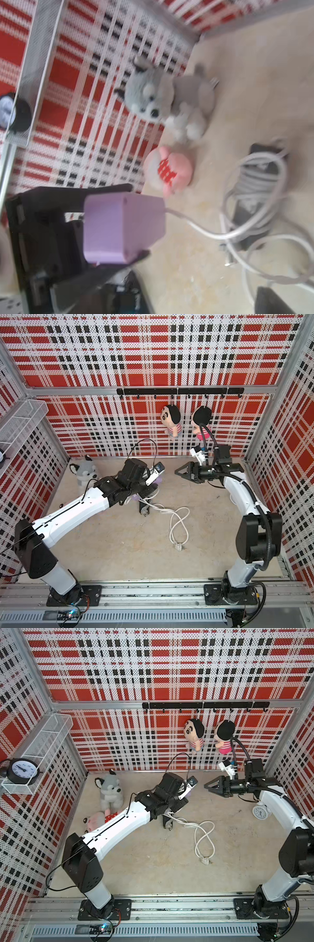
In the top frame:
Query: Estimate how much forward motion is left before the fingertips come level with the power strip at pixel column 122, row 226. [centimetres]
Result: Roughly 7.1 cm
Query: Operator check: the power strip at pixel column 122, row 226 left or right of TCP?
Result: Left
